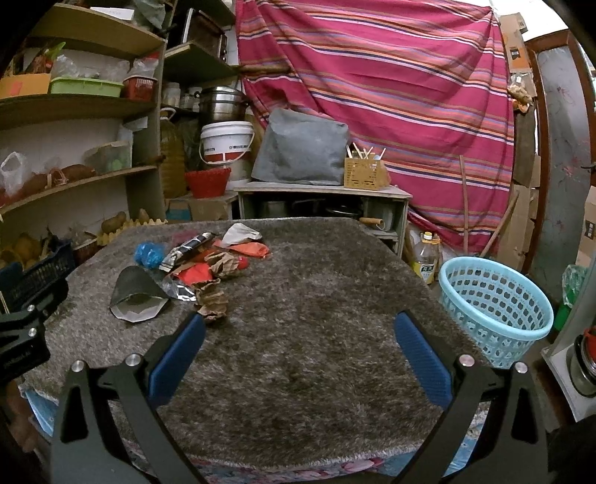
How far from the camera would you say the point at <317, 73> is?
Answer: 104.5 centimetres.
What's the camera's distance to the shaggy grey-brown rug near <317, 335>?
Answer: 23.8 centimetres.
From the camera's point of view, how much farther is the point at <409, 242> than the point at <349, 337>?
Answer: 99.2 centimetres.
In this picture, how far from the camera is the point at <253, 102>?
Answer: 120.1 centimetres.
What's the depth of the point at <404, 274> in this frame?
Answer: 34.5 centimetres.
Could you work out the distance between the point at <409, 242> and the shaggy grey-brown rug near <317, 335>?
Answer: 117.5 centimetres.
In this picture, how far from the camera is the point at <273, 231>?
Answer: 57.1 centimetres.
